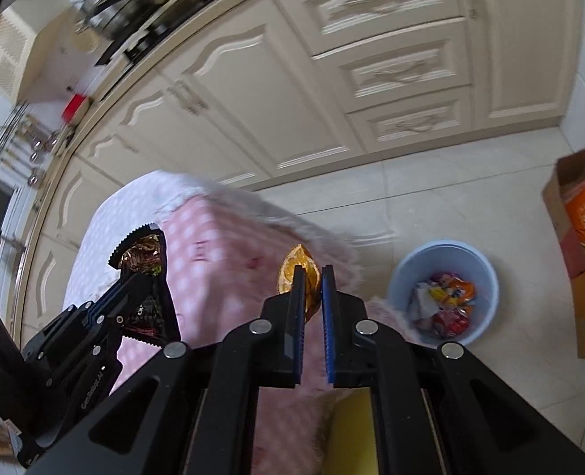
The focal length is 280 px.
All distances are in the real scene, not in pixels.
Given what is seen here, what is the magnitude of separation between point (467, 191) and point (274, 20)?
787mm

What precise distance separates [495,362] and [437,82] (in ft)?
2.706

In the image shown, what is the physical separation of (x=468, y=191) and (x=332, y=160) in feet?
1.690

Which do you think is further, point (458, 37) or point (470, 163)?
point (470, 163)

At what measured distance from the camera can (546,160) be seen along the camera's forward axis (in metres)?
0.635

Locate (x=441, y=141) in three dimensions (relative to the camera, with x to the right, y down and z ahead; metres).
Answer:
(0.522, -0.330, 0.828)

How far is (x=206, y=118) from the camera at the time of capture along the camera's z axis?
826mm

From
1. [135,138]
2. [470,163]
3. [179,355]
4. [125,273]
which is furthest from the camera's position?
[135,138]

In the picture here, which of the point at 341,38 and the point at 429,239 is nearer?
the point at 341,38

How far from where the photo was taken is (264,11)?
0.470 meters

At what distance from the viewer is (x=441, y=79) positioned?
585 millimetres

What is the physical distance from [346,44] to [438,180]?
0.566m

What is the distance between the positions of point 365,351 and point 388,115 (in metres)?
0.833

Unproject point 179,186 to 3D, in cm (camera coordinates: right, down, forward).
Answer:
(-13.7, -5.8, 31.0)

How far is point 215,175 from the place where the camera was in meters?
1.160

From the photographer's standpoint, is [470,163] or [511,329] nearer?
[511,329]

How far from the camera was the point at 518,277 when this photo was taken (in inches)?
24.33

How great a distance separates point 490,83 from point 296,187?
0.861 metres

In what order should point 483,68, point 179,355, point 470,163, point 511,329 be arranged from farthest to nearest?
point 470,163 → point 511,329 → point 483,68 → point 179,355

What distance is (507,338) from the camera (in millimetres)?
582

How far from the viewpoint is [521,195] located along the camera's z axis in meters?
0.673

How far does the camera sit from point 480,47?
1.486 feet

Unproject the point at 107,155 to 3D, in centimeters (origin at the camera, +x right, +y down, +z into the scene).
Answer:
(-87.1, -34.6, 103.2)
